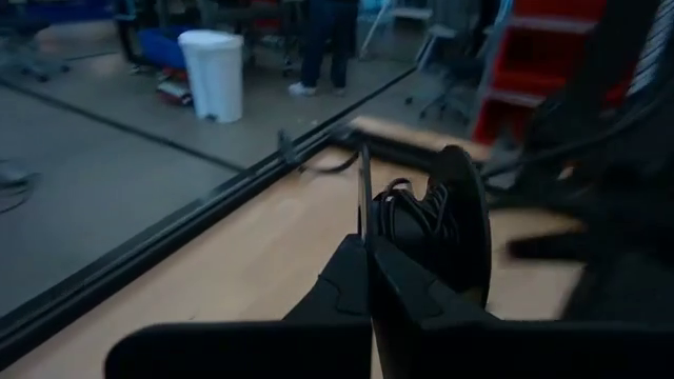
Operator: The spot at pixel (45,243) is how far from the camera? (Unit: centimetres)
Robot: ~149 centimetres
Operator: how far away is the spot at pixel (110,44) from the camera in this shot
(Unit: centimetres)
Robot: ~429 centimetres
Operator: the camera and the spot at pixel (100,226) less than 68 centimetres apart?
Robot: no
